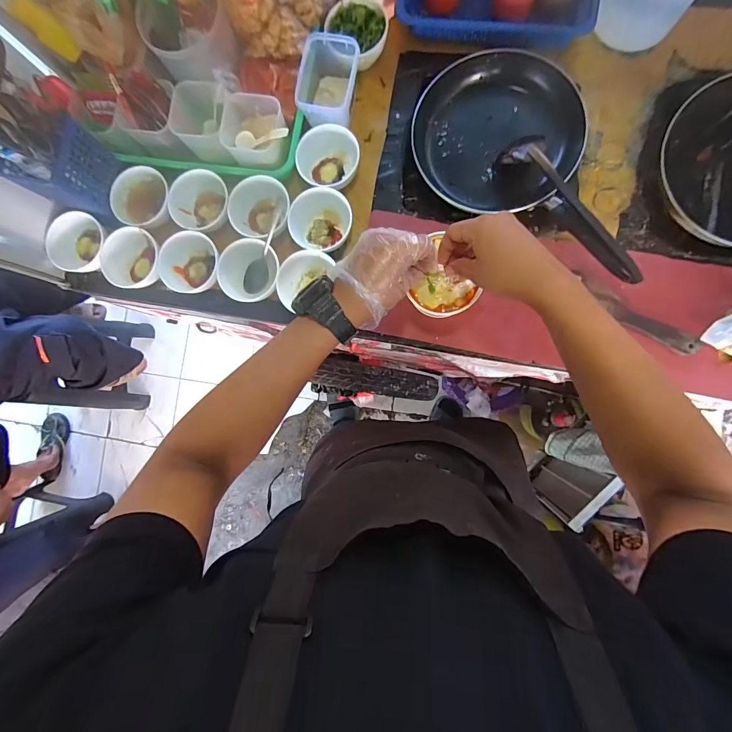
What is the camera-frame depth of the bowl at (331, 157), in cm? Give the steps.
Edges: (327, 123), (327, 187)
Physical size parallel to the image plane: about 9.6 cm
Size in the image = 187 - 123 = 64 px
Focal length: about 380 px
Distance from the camera = focal length * physical size / size in the image = 380 * 9.6 / 64 = 57.0 cm
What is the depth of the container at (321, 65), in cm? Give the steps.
Edges: (332, 33), (316, 126)
Physical size parallel to the image plane: about 13.7 cm
Size in the image = sqrt((332 - 316)^2 + (126 - 33)^2) = 94 px
Distance from the camera = focal length * physical size / size in the image = 380 * 13.7 / 94 = 55.4 cm
